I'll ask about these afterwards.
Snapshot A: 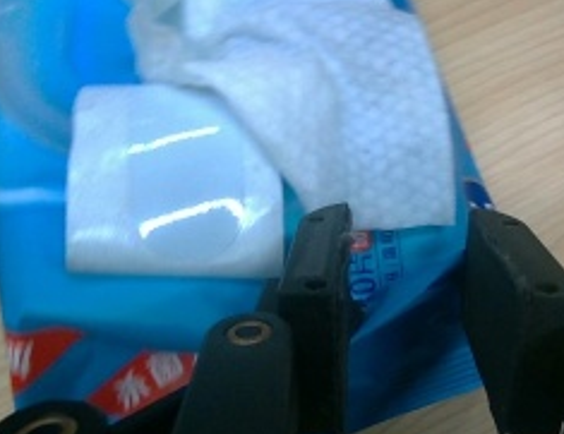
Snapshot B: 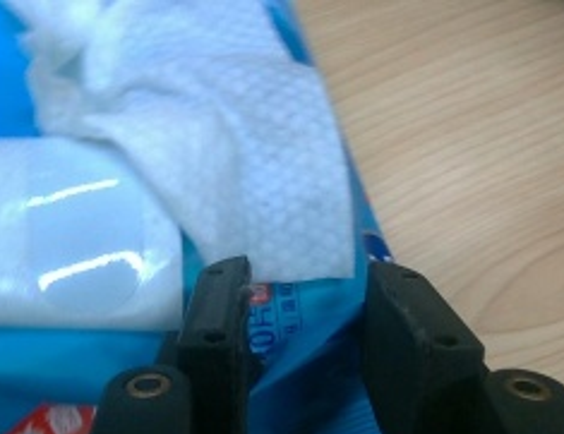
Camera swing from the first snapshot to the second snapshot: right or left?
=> Right
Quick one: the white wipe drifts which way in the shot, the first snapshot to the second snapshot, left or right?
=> Left
